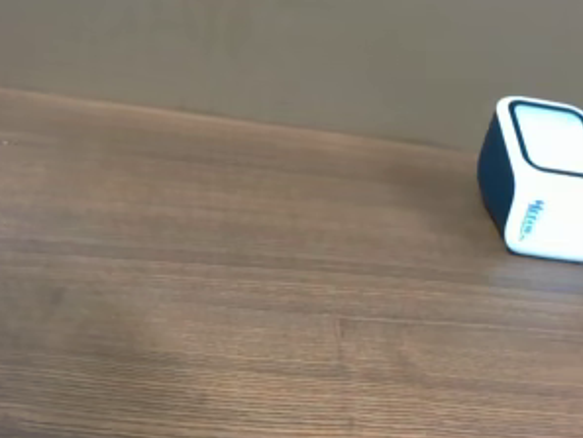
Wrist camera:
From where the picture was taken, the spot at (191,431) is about 30.8 centimeters away.
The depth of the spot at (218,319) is 37.9 centimeters.
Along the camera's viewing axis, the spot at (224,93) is 61.7 centimeters out.
